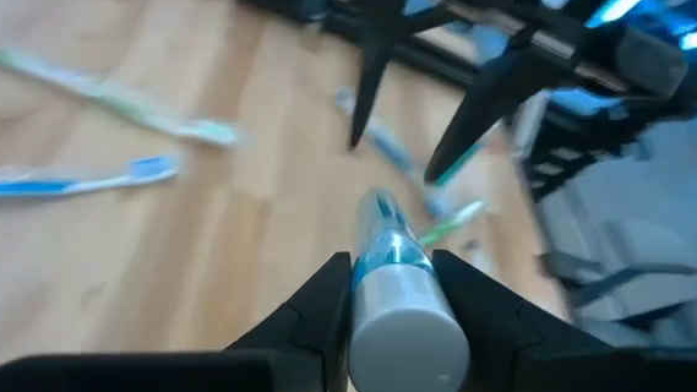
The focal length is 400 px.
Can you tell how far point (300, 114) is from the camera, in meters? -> 0.409 meters.
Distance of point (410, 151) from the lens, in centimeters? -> 45.3 centimeters.
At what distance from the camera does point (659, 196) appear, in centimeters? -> 278.1 centimeters.
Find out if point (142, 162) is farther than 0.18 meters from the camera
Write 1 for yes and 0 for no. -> 1
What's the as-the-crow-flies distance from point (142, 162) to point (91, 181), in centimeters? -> 3.5 centimeters.
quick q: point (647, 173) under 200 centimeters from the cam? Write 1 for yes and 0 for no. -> 0
